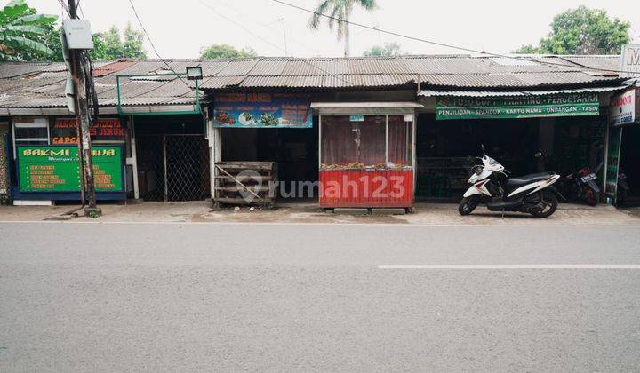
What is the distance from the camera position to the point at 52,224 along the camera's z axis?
8531 mm

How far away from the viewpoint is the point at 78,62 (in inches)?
363

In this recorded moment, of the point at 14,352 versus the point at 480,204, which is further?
the point at 480,204

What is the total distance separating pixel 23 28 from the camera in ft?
50.2

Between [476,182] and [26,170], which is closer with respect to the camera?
[476,182]

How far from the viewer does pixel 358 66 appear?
12883 mm

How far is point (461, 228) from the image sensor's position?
7945 millimetres

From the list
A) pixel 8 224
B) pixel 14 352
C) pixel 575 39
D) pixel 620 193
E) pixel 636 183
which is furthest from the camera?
pixel 575 39

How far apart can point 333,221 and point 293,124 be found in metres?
3.02

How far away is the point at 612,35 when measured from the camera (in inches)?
1018

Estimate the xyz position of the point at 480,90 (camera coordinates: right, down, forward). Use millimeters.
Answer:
(3951, -2375, 10156)

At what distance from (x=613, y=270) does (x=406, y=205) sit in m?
5.03

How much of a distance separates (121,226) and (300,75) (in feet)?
19.9

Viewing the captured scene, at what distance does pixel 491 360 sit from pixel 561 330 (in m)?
0.89

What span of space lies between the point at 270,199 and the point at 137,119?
4.69 metres

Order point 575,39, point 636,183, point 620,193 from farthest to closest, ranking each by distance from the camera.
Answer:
point 575,39
point 636,183
point 620,193

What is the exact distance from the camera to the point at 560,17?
29.1m

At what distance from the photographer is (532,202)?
899 centimetres

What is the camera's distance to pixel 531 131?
549 inches

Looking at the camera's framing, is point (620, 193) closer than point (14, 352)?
No

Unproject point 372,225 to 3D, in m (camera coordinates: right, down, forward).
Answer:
(1.06, 0.79, 8.38)

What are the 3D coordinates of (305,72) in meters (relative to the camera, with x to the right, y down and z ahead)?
(-0.43, -3.32, 11.99)

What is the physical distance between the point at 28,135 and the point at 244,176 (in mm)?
6091
